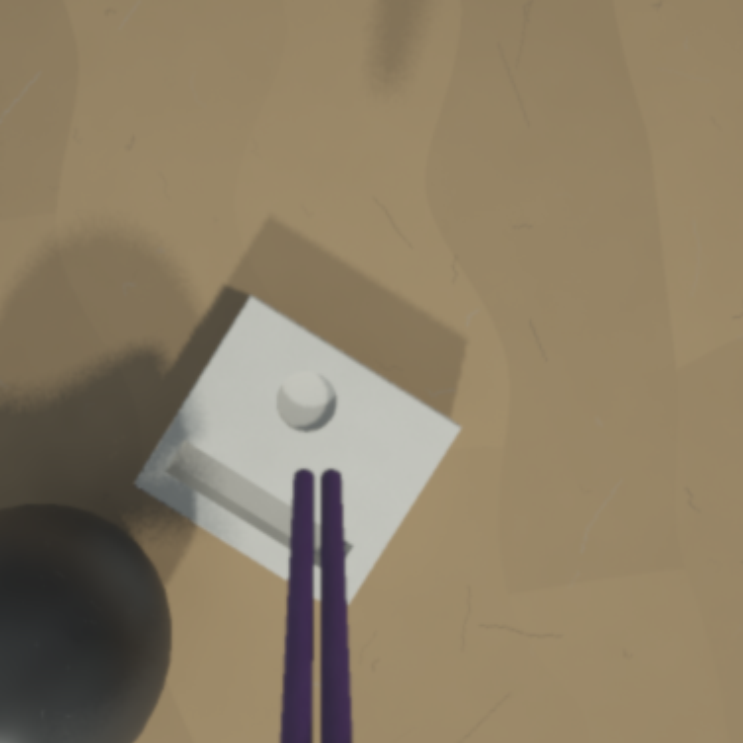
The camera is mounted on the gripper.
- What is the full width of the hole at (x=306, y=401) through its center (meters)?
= 0.016
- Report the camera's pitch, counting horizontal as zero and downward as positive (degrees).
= 84
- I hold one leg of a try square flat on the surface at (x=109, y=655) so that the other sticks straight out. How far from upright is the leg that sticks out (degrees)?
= 51
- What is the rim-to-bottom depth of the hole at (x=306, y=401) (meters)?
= 0.005
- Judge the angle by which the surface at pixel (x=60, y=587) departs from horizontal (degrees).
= 51
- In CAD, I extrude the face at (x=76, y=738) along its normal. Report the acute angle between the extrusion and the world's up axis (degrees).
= 38
